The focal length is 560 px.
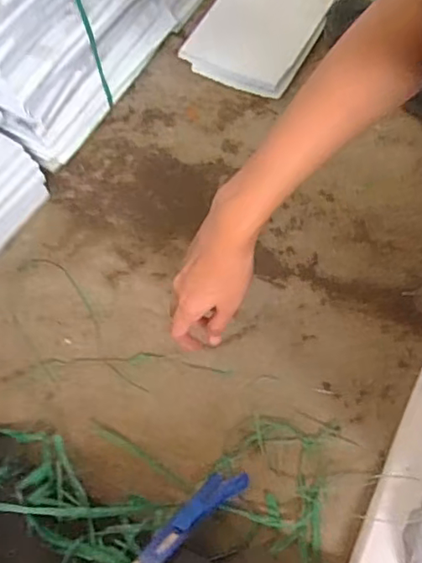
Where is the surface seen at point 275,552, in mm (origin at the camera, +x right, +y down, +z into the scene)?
(61, 252, 503)

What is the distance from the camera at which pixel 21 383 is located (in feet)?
1.989

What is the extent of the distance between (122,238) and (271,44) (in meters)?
0.369

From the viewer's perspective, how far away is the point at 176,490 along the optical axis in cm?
54.5

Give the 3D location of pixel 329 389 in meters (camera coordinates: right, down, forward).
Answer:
(0.130, 0.119, 0.590)

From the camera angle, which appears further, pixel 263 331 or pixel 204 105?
pixel 204 105

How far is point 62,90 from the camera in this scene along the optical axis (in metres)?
0.677

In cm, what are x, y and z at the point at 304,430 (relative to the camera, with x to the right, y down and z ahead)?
(9.9, 15.6, 56.7)

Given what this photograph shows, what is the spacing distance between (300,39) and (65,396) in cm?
59.7

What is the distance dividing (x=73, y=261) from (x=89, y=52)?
0.827 feet

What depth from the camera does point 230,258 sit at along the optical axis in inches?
16.61

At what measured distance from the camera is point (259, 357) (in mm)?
610

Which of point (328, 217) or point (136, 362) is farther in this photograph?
point (328, 217)

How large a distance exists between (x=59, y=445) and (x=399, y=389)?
0.353 m

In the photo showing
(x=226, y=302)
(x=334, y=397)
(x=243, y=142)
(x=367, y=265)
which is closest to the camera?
(x=226, y=302)

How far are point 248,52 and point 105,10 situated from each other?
0.205 meters

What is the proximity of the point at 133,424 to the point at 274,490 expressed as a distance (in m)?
0.158

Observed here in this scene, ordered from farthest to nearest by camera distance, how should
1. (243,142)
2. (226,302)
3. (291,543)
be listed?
(243,142), (291,543), (226,302)

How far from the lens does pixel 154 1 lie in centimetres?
78.4

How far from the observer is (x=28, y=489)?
512mm

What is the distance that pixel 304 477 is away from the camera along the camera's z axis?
1.795 feet

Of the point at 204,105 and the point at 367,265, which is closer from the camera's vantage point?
the point at 367,265

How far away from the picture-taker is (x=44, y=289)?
0.657 metres
